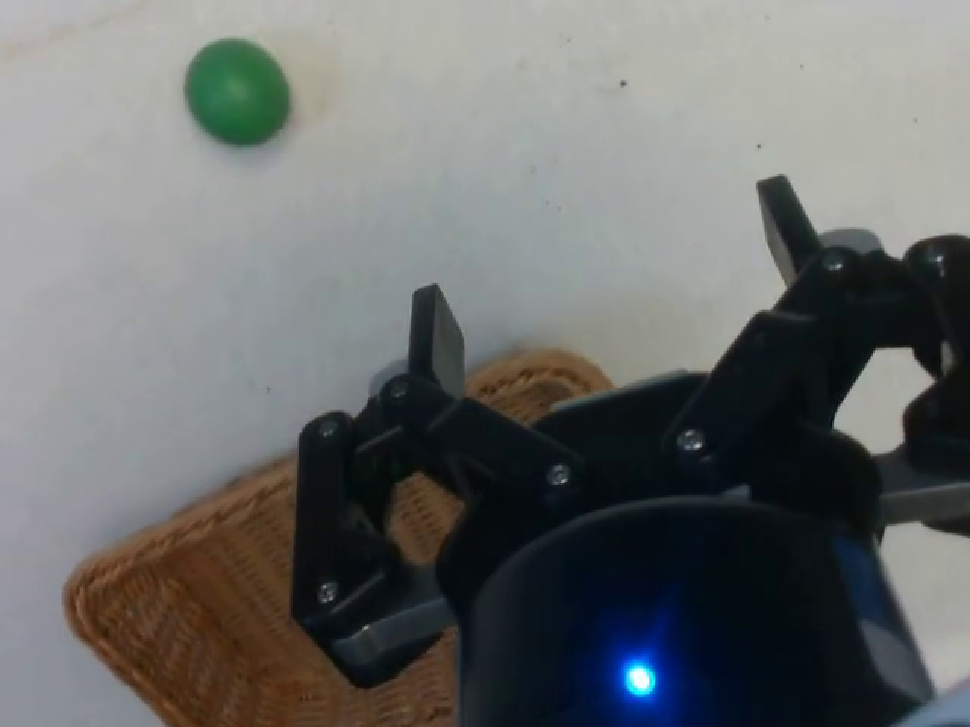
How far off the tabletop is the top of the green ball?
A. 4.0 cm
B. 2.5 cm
A
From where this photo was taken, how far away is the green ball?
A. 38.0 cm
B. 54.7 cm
A
